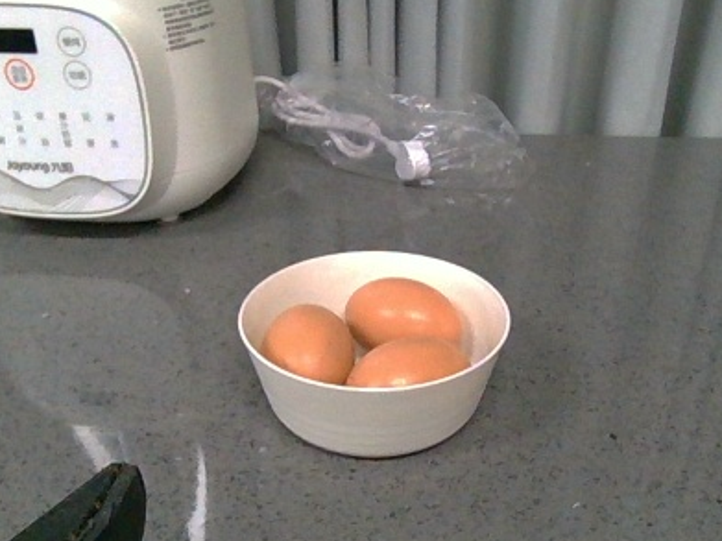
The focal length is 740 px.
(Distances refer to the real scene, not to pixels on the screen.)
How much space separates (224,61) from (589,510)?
0.383 meters

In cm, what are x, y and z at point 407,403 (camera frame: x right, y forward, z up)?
(1.8, 28.4, -5.2)

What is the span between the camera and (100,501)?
0.085 metres

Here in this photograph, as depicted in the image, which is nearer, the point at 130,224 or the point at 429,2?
the point at 130,224

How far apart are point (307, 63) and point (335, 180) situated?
160 mm

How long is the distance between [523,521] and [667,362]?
0.146 m

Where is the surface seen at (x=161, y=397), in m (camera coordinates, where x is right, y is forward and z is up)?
(-0.096, 0.351, -0.061)

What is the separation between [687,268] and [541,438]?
0.214m

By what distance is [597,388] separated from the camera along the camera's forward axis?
35.5 cm

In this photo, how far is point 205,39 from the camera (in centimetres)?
49.1

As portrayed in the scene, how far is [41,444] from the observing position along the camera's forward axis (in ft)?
1.057

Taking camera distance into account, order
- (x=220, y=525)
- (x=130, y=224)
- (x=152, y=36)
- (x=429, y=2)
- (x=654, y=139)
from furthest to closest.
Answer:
(x=654, y=139) > (x=429, y=2) > (x=130, y=224) > (x=152, y=36) > (x=220, y=525)

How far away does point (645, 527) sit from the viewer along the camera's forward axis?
0.273 metres

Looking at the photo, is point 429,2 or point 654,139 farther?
point 654,139

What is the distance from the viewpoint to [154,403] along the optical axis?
0.348m

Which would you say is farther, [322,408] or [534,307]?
[534,307]

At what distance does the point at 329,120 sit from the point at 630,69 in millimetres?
295

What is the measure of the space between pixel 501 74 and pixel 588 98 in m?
0.092

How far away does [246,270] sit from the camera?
47.3cm

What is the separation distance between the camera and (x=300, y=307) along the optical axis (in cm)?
34.4

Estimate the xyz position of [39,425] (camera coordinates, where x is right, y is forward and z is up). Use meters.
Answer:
(-0.147, 0.333, -0.071)

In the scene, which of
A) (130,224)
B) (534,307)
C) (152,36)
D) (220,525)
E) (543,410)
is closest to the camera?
(220,525)

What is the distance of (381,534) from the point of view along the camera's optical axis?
0.272 metres
